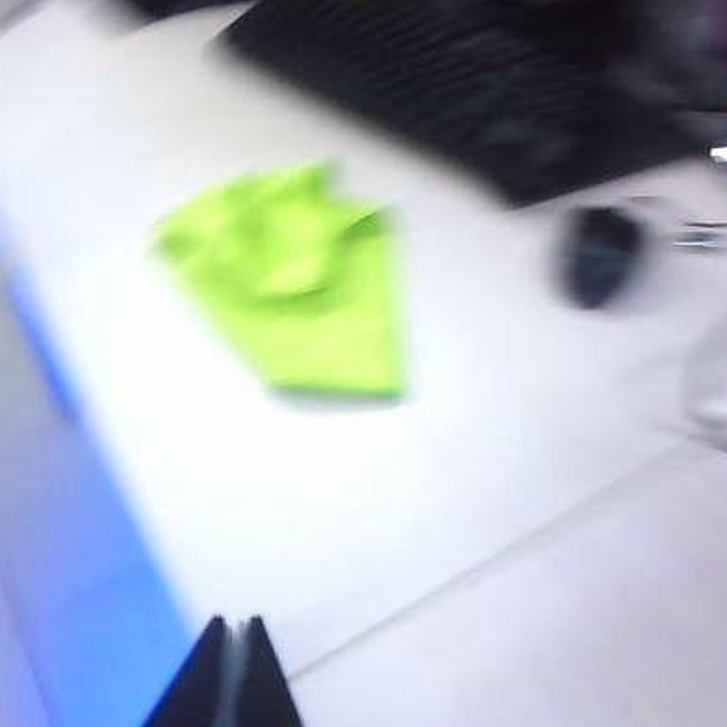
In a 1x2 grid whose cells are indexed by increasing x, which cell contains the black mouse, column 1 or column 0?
Column 1.
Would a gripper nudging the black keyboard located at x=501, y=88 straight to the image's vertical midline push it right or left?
Left.
